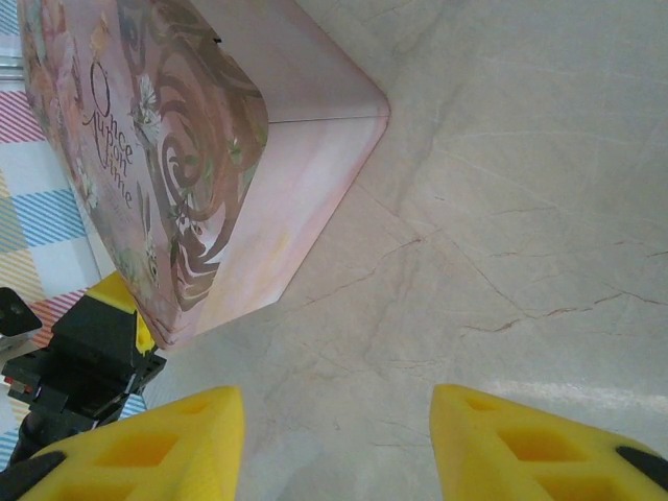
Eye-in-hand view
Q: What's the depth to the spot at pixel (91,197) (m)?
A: 0.271m
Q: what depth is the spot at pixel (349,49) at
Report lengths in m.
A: 0.194m
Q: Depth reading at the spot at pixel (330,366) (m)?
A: 0.273m
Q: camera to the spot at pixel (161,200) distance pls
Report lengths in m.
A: 0.186m
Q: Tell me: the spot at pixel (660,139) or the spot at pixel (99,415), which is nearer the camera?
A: the spot at pixel (660,139)
